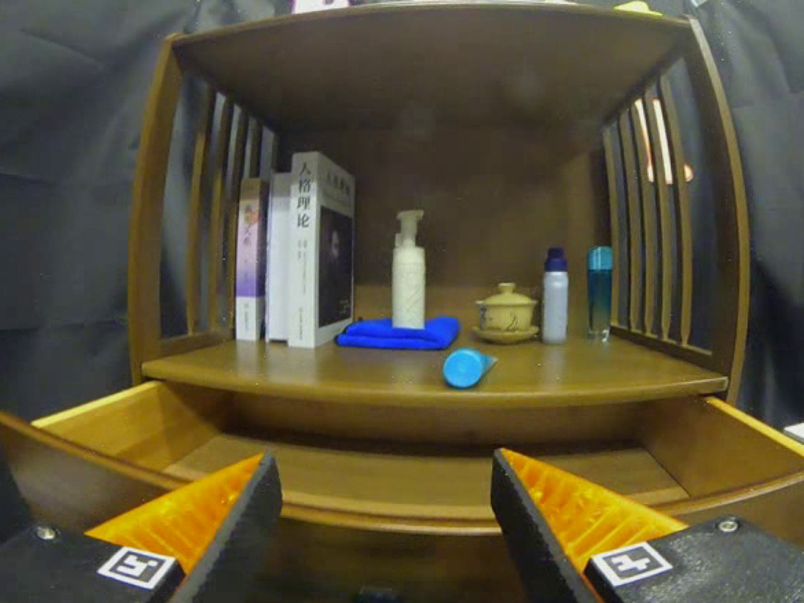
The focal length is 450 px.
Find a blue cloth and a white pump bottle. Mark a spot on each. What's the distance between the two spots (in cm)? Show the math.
Blue cloth: pixel (373, 331), depth ≈ 53.9 cm
White pump bottle: pixel (408, 256), depth ≈ 58.2 cm
Difference across the image ≈ 11.5 cm
Depth difference = 58.2 - 53.9 = 4.3 cm
Straight-line distance = √(difference across the image² + depth difference²) = √(11.5² + 4.3²) = 12.3 cm
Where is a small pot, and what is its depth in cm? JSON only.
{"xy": [507, 308], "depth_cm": 53.4}
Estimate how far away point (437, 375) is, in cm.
38.4
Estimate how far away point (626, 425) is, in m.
0.413
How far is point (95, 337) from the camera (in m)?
0.911
